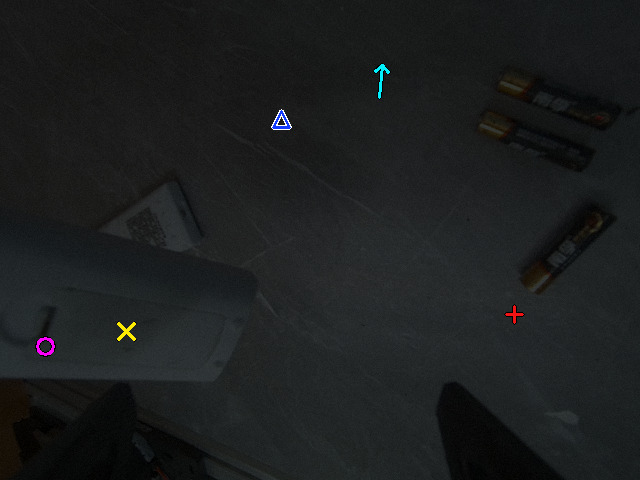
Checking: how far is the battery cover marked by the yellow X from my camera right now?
10.7 centimeters
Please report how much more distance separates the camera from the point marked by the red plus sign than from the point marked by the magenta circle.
8.2 centimeters
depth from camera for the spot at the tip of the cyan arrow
16.1 centimeters
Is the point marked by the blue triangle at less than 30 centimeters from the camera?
yes
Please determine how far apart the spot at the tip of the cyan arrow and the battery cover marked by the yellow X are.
15.9 centimeters
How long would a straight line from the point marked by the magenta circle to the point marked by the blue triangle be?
15.2 centimeters
